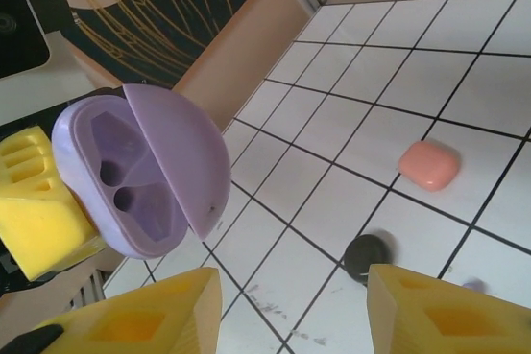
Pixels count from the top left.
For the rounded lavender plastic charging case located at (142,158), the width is 4 cm.
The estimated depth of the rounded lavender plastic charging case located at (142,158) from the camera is 10 cm.
